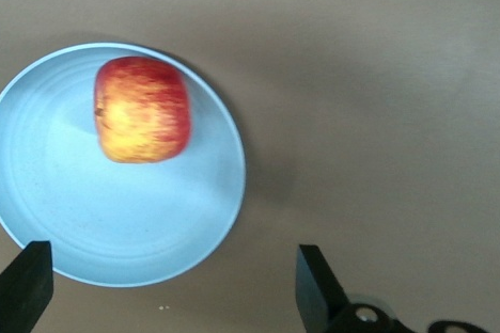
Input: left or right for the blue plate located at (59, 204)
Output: left
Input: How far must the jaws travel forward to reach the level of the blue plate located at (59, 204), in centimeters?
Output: 17.5 cm
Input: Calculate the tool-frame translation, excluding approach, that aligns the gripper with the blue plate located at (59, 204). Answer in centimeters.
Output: left 10.7 cm; down 3.0 cm
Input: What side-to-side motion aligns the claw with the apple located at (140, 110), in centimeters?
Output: left 2.7 cm
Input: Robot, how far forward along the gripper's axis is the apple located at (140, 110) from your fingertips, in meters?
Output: 0.097 m
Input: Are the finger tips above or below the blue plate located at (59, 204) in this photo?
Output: below
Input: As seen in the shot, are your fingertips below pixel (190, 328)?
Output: no
